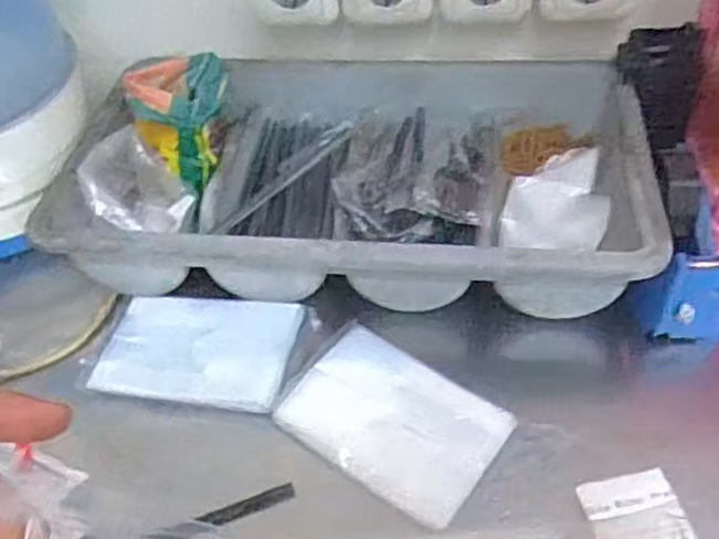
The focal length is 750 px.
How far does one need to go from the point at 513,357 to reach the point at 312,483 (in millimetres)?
208

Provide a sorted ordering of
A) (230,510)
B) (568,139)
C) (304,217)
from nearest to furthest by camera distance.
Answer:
1. (230,510)
2. (304,217)
3. (568,139)

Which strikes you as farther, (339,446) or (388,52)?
(388,52)

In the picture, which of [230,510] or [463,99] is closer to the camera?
[230,510]

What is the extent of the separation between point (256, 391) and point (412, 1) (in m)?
0.35

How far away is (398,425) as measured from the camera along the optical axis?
55.6cm

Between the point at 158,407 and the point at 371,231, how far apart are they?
0.690ft

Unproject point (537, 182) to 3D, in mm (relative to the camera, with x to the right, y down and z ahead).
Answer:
(161, -79, 677)

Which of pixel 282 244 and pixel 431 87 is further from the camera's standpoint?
pixel 431 87

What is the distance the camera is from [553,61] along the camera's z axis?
0.71 meters

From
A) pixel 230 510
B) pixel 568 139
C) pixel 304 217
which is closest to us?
pixel 230 510

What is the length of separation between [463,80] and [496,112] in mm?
50

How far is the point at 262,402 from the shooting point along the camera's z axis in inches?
22.39

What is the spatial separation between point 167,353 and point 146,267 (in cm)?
7.6

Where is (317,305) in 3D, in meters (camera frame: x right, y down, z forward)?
(-0.035, 0.030, 0.623)

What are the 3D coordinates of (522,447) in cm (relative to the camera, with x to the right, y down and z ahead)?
(11.5, 12.6, 52.8)

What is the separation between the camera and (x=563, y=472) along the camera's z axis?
0.51 m

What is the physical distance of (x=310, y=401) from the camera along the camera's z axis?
0.57m

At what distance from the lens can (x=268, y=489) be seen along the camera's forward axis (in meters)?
0.53

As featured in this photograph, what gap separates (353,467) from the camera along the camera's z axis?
0.54m

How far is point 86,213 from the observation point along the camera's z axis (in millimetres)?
606

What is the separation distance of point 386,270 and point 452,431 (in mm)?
130

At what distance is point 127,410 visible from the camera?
0.56 m
